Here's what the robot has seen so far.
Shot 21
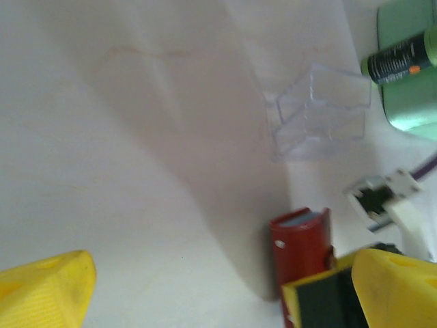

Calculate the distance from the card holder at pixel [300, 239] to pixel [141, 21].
9.2 inches
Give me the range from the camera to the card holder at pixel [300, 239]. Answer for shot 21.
9.3 inches
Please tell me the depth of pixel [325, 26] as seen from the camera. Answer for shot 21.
14.4 inches
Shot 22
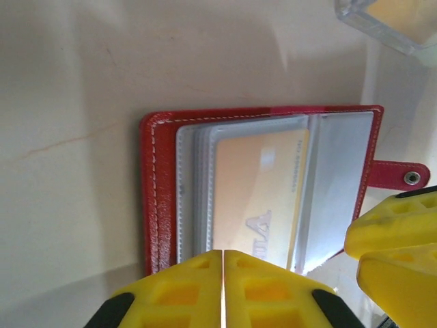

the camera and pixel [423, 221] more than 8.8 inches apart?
no
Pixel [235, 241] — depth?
4.3 inches
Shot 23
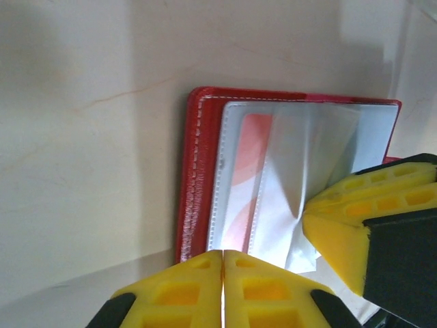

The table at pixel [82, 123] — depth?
2.8 inches
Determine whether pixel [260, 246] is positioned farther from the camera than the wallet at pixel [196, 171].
yes
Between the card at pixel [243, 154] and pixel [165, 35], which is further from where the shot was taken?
the card at pixel [243, 154]
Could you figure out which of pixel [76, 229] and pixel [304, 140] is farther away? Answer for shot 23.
pixel [304, 140]
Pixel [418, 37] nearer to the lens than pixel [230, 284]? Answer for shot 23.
no
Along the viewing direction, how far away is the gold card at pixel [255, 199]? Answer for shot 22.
4.4 inches
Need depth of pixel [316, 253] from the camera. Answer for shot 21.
9.6 inches
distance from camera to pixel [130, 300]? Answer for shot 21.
7.8 inches
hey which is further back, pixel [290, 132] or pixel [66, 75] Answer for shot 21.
pixel [290, 132]
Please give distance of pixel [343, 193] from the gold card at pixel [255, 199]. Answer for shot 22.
3.2 inches
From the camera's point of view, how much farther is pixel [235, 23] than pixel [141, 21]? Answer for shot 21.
2.1 inches
